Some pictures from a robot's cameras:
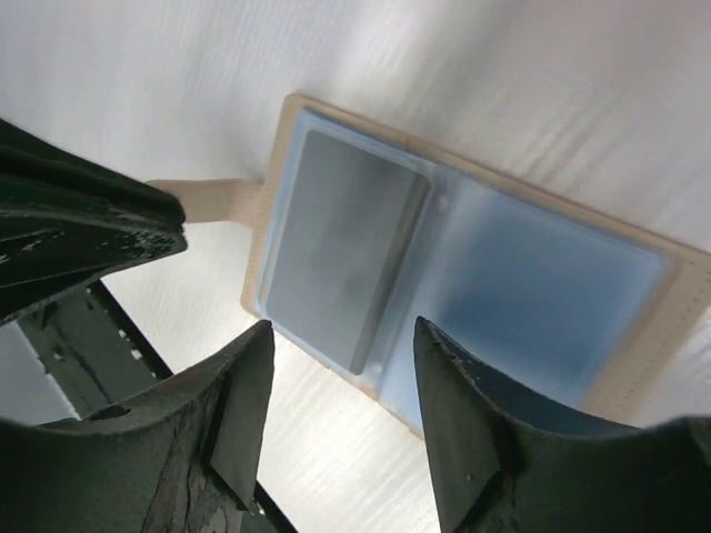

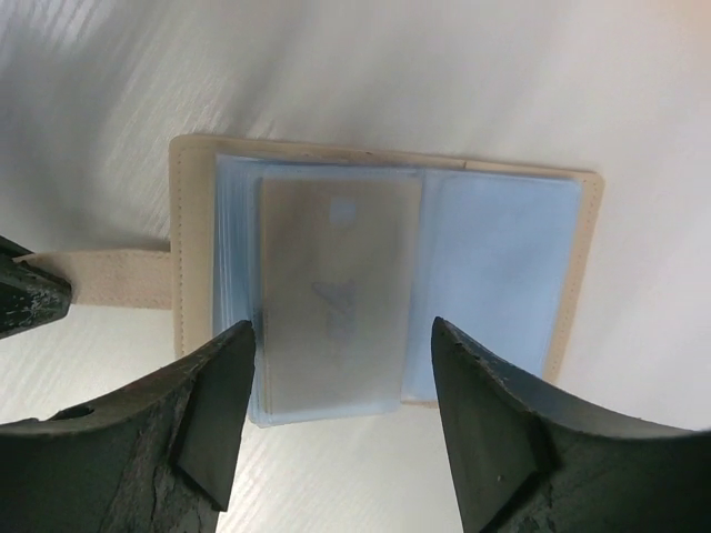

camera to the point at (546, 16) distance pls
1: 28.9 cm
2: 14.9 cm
2: 14.9 cm

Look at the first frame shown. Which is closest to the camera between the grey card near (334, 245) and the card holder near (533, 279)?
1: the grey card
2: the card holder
2: the card holder

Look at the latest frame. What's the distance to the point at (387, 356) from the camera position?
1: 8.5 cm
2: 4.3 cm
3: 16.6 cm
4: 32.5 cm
3: 16.6 cm

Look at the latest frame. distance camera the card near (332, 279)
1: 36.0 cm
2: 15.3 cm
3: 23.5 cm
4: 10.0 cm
2: 15.3 cm

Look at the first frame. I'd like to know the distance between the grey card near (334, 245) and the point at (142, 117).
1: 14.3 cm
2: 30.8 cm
1: 14.3 cm

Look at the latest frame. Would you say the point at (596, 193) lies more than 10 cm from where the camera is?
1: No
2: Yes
2: Yes

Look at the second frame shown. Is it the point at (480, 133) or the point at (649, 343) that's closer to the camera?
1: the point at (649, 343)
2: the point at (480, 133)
2: the point at (480, 133)

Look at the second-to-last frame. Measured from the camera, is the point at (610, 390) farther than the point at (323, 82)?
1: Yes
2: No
2: No

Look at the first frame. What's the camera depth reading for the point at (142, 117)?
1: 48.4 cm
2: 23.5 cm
2: 23.5 cm

